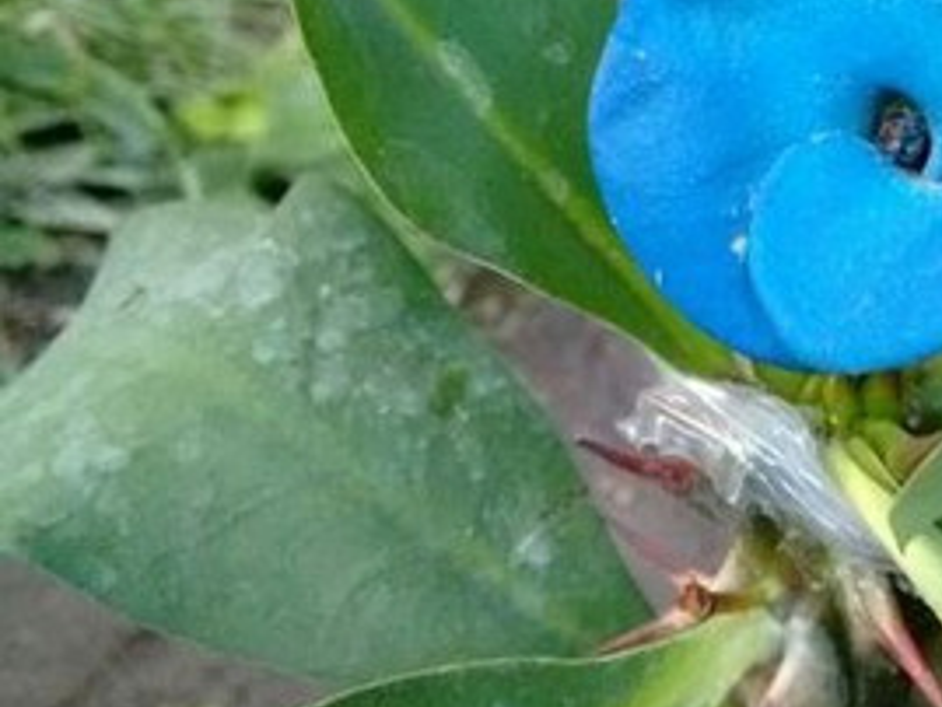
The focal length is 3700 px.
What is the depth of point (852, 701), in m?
0.301
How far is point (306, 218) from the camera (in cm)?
31.6
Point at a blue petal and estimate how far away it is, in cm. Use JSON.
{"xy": [768, 78], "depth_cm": 25.3}
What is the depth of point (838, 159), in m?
0.251
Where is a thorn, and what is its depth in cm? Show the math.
Position in the image: (674, 617)
Edge pixels: (593, 656), (719, 593)
Span in pixels = sqrt((719 - 593)^2 + (656 - 593)^2) = 141 px
True span: about 1.1 cm
Distance from the camera = focal length * true span / span in pixels = 3700 * 1.1 / 141 = 28.9 cm
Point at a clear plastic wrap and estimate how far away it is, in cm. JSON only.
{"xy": [817, 505], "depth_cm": 28.3}
